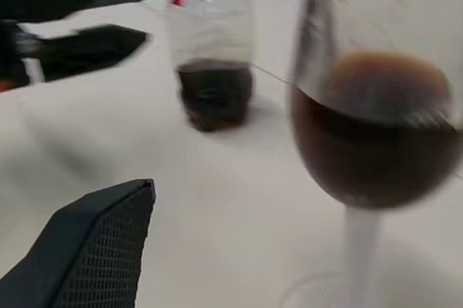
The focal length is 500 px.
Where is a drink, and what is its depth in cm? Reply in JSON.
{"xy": [215, 85], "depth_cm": 39.8}
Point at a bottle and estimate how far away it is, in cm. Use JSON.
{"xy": [209, 13], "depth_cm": 36.8}
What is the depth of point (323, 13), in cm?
16.1
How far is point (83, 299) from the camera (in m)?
0.068
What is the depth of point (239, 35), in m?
0.389
